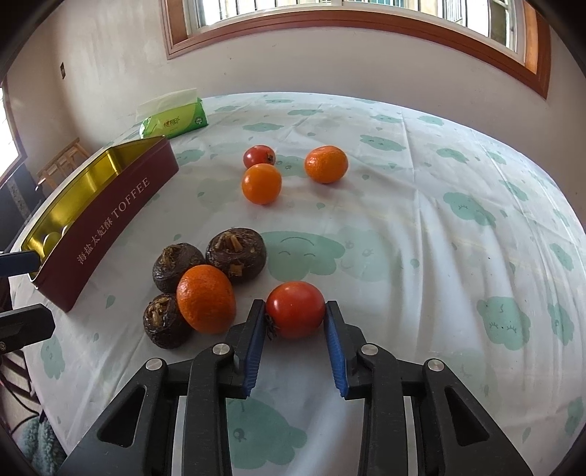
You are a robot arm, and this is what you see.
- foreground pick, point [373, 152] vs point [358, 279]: point [358, 279]
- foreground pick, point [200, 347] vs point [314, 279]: point [200, 347]
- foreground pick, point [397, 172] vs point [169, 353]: point [169, 353]
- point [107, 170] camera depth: 275 mm
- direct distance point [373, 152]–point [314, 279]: 196 mm
